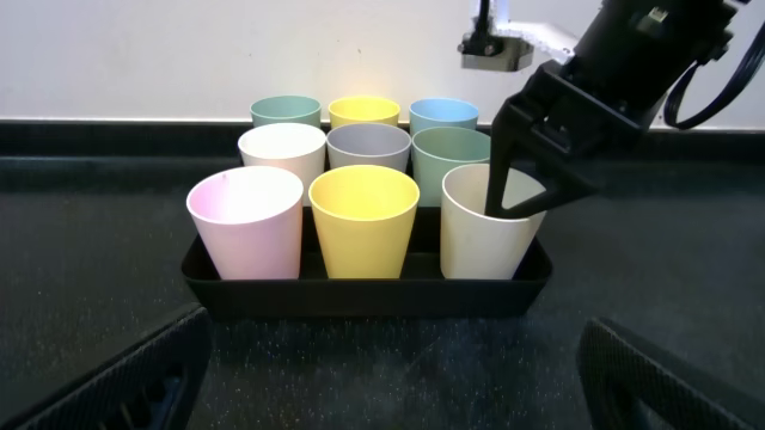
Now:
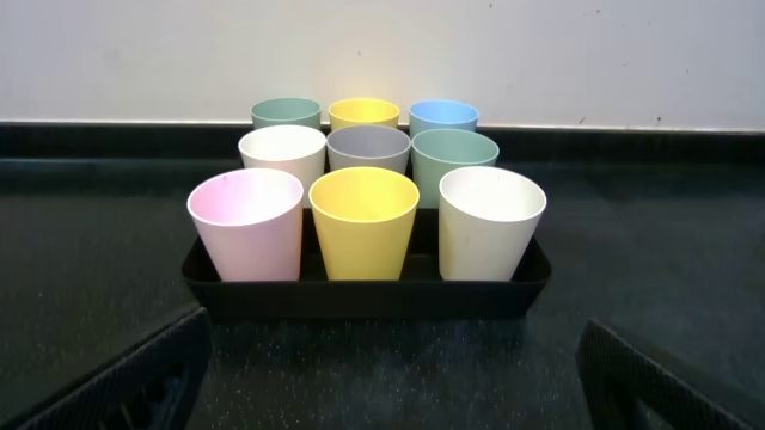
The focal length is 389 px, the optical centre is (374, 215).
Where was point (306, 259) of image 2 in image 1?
[306, 258]
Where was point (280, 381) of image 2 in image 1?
[280, 380]
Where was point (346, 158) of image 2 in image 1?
[345, 156]
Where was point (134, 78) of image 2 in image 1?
[133, 75]
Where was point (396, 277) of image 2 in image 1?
[396, 276]
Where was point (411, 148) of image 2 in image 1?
[412, 146]
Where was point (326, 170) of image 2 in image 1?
[326, 168]
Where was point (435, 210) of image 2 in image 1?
[437, 209]
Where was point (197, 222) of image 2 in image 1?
[197, 220]
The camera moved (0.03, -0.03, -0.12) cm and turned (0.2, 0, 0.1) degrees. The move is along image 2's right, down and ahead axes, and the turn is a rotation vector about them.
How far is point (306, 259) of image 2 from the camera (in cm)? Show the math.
Same point in image 1: (306, 258)
Lens distortion: small
Corrected for the turn = (306, 258) rotated by (-0.2, 0, -0.1) degrees = (306, 259)
Disparity in x = 306 - 306 = 0 px, too small to triangulate
Depth ≈ 33.0 cm
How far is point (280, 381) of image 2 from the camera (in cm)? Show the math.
Same point in image 1: (280, 380)
Lens distortion: small
Corrected for the turn = (280, 380) rotated by (-0.2, 0, -0.1) degrees = (280, 382)
Disparity in y = 382 - 381 = 1 px, too small to triangulate
Depth ≈ 24.1 cm
